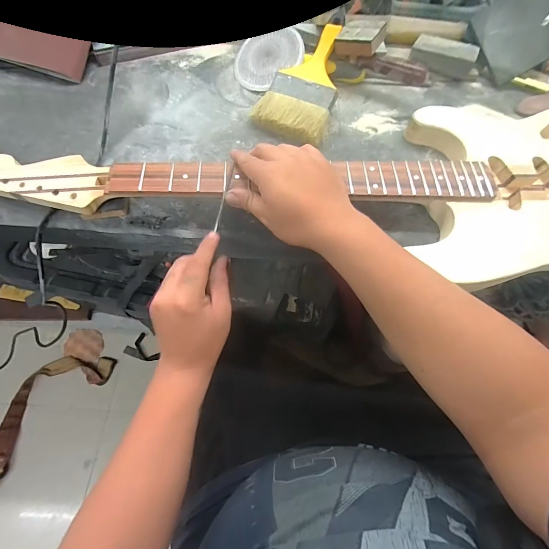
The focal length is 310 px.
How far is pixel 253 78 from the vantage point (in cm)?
49.9

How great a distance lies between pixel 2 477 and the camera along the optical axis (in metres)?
0.885

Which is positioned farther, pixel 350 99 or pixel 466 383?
pixel 350 99

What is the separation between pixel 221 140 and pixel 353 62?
248 millimetres

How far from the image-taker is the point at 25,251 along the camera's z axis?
29.29 inches

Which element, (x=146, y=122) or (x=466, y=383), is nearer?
(x=466, y=383)

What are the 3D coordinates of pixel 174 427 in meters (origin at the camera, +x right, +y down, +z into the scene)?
(-0.106, 0.162, 0.326)

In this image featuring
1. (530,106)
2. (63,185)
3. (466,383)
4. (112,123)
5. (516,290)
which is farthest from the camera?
(516,290)

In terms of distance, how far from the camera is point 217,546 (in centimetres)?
30.0

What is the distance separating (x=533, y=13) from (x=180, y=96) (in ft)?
1.845

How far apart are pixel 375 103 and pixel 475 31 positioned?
0.221 meters

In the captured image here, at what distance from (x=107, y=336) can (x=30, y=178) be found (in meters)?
0.811

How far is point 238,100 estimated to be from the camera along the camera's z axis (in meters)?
0.491

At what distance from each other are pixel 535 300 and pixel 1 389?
1468 mm

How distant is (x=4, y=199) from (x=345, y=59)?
53.2 centimetres

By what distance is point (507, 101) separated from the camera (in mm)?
516

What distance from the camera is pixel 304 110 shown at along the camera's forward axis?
441mm

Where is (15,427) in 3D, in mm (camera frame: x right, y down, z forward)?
(-784, 464, 932)

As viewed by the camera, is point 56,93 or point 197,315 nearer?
point 197,315

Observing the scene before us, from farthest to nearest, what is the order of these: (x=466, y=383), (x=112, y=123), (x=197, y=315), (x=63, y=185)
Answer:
(x=112, y=123) → (x=63, y=185) → (x=197, y=315) → (x=466, y=383)

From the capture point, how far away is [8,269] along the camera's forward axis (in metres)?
0.727

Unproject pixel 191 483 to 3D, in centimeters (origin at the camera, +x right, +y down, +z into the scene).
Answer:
(-11.3, 28.2, 41.5)

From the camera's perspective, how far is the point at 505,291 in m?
0.742
